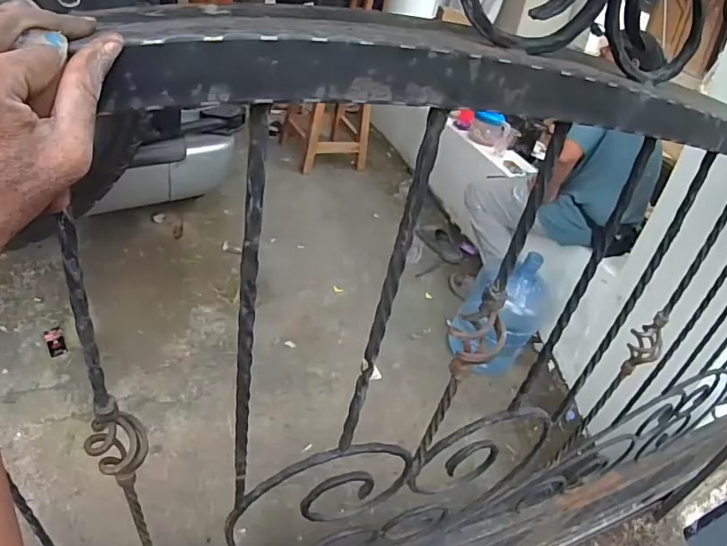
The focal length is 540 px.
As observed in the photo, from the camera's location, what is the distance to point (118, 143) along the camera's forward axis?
0.879 m

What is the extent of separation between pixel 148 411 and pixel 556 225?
145.3 cm

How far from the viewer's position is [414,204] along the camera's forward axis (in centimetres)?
36.1

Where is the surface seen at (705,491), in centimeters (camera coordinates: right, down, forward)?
(150.6, 86.7, 186.6)

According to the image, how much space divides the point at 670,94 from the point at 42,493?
5.262ft

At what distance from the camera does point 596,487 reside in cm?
110.9

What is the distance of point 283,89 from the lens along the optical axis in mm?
259

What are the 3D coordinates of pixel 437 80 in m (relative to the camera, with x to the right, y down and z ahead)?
(0.042, -0.108, 0.288)

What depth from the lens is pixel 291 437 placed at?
1608 millimetres

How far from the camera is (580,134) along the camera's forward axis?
63.14 inches

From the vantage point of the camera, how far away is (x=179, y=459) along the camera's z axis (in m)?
1.418

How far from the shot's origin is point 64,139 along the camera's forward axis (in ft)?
0.603

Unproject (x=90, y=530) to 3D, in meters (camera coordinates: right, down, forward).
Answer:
(-0.741, 0.679, 1.214)

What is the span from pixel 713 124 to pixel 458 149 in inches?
86.63

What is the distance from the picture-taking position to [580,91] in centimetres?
32.8

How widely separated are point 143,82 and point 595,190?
1.725 metres
